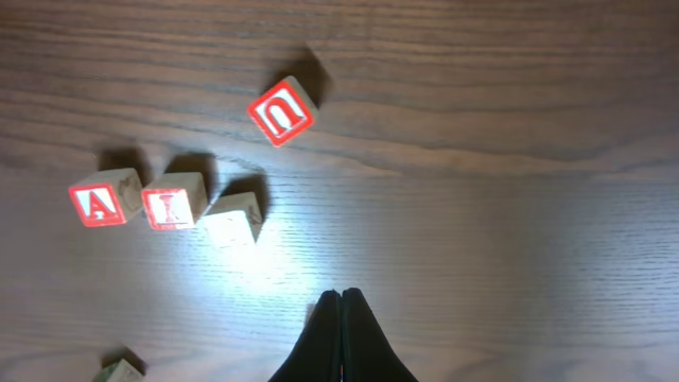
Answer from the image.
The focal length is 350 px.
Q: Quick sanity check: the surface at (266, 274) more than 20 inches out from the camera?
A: No
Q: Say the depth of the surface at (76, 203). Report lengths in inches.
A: I'd estimate 8.9 inches.
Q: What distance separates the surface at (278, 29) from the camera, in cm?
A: 21.2 centimetres or so.
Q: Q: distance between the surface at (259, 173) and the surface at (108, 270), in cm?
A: That's roughly 16.0 centimetres.
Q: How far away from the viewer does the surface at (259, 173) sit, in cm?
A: Estimated at 25.0 centimetres.
